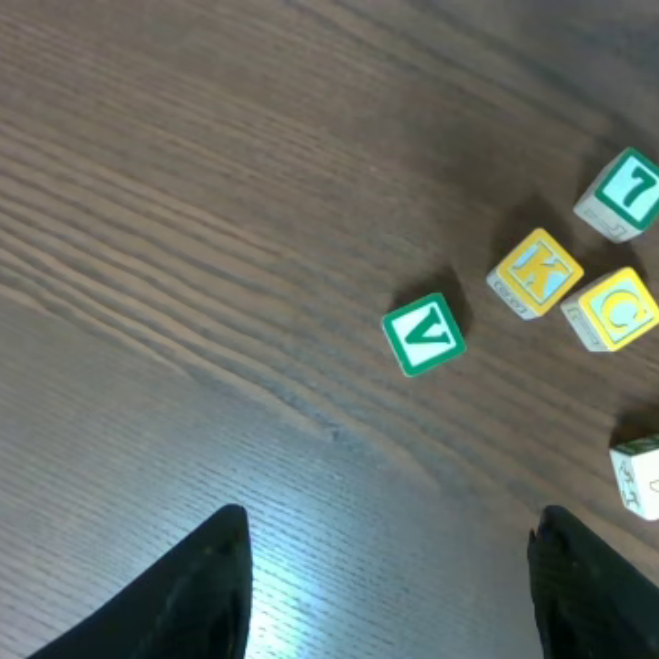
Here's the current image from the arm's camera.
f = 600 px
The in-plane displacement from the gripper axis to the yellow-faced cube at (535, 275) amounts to 6.8 centimetres to the right and 2.5 centimetres down.
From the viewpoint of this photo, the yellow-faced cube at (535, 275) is 27.1 centimetres away.
